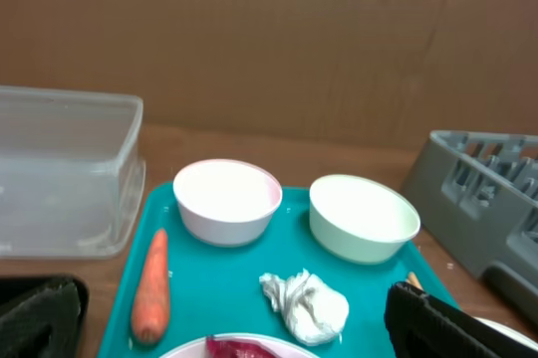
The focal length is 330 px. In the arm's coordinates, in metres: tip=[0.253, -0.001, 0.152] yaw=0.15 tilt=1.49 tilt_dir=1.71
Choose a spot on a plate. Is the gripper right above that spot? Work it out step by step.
Plate: pixel (275, 342)
Going straight down, the gripper lands: below the picture
Offset right in the picture: about 0.048 m
Offset up in the picture: about 0.073 m
Picture right, in the arm's axes = (cos(yaw), sin(yaw)) = (cos(0.15), sin(0.15)) = (0.989, 0.149)
Picture up, in the arm's axes = (-sin(yaw), cos(yaw)) = (-0.149, 0.989)
Move = offset right * picture right + offset up * picture up = 0.048 * (0.989, 0.149) + 0.073 * (-0.149, 0.989) = (0.037, 0.079) m
Goal = tip + move = (0.253, -0.001) + (0.037, 0.079) = (0.290, 0.078) m
Distance to move = sqrt(0.037^2 + 0.079^2) = 0.087 m
Lined up (within 0.02 m)? 0.087 >= 0.02, so no
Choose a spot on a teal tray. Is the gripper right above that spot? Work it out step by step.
Teal tray: pixel (219, 303)
Going straight down, the gripper lands: below the picture
Offset right in the picture: about 0.009 m
Offset up in the picture: about 0.121 m
Picture right, in the arm's axes = (cos(yaw), sin(yaw)) = (cos(0.15), sin(0.15)) = (0.989, 0.149)
Picture up, in the arm's axes = (-sin(yaw), cos(yaw)) = (-0.149, 0.989)
Move = offset right * picture right + offset up * picture up = 0.009 * (0.989, 0.149) + 0.121 * (-0.149, 0.989) = (-0.009, 0.121) m
Goal = tip + move = (0.253, -0.001) + (-0.009, 0.121) = (0.244, 0.120) m
Distance to move = sqrt((-0.009)^2 + 0.121^2) = 0.121 m
Lined up (within 0.02 m)? 0.121 >= 0.02, so no
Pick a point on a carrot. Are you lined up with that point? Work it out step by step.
Carrot: pixel (150, 306)
Going straight down, the gripper lands: below the picture
Offset right in the picture: about -0.044 m
Offset up in the picture: about 0.092 m
Picture right, in the arm's axes = (cos(yaw), sin(yaw)) = (cos(0.15), sin(0.15)) = (0.989, 0.149)
Picture up, in the arm's axes = (-sin(yaw), cos(yaw)) = (-0.149, 0.989)
Move = offset right * picture right + offset up * picture up = -0.044 * (0.989, 0.149) + 0.092 * (-0.149, 0.989) = (-0.057, 0.084) m
Goal = tip + move = (0.253, -0.001) + (-0.057, 0.084) = (0.196, 0.083) m
Distance to move = sqrt((-0.057)^2 + 0.084^2) = 0.102 m
Lined up (within 0.02 m)? 0.102 >= 0.02, so no
